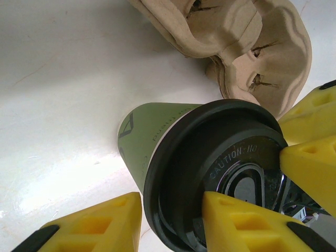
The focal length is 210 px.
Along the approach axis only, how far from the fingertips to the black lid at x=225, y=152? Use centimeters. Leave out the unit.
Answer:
0.8
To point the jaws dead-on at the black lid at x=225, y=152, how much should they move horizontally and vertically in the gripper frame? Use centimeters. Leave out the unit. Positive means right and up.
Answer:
[2.4, 2.2]
